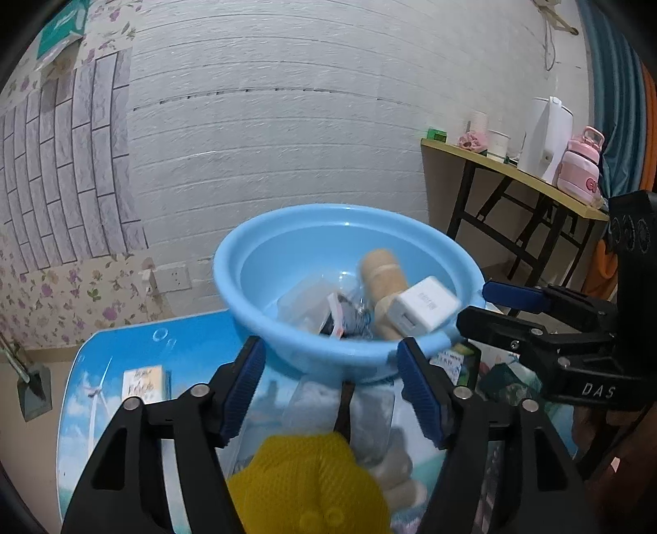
Depth reading at point [516, 240]? Round it. Write numbers in words.
=> Sixty-three centimetres.
how far between point [468, 148] and point [156, 136]
Round it. Write numbers in words.
=> Ninety-two centimetres.
I want to know how far point [216, 362] is from the camera. Round it. Write numbers in words.
=> Twenty-two centimetres.
Looking at this photo, what's the depth of point [266, 104]? Round it. Write numbers in words.
=> Fifty-two centimetres.
Give me the range from the camera to point [468, 148]. Round it. Write numbers in words.
=> Sixty-seven centimetres.
Quick one: depth of point [144, 225]? Round it. Write numbers in words.
=> Fifty-six centimetres.
distance from camera to point [156, 136]? Round it. Write numbers in words.
=> Forty-five centimetres.
In this picture, how far from the camera is point [129, 242]? Round it. Write numbers in words.
=> Fifty-six centimetres.
